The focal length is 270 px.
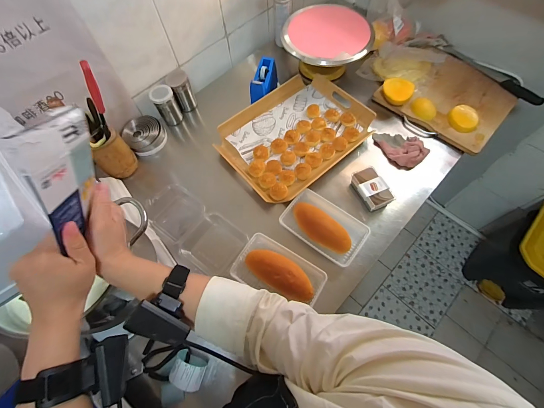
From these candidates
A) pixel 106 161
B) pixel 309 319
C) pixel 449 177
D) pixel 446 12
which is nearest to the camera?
pixel 309 319

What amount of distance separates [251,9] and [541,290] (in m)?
1.514

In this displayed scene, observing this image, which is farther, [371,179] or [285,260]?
[371,179]

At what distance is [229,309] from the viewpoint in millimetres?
341

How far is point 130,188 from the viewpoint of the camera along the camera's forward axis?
2.666 ft

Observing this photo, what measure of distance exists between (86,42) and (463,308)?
1.749 metres

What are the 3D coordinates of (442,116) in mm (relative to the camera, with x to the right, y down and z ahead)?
(530, -271, 827)

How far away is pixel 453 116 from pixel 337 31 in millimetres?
448

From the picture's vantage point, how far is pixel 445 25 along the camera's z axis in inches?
36.75

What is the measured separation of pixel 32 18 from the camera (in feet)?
1.765

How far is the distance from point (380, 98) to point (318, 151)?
0.297 meters

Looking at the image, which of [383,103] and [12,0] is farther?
[383,103]

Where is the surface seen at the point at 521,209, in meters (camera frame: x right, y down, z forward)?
(1.100, 0.026, 1.176)

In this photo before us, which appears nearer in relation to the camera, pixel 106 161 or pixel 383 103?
pixel 106 161

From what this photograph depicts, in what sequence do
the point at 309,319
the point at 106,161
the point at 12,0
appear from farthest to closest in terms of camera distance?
the point at 106,161 → the point at 12,0 → the point at 309,319

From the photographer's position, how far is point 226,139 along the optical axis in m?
0.805

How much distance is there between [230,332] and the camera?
339 millimetres

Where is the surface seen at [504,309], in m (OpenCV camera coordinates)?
(1.122, 0.510, 1.287)

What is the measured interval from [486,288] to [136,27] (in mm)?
1775

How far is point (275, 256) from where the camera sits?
0.609m

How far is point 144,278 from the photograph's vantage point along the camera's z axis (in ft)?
1.124

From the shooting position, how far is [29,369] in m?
0.271

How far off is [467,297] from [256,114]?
52.31 inches
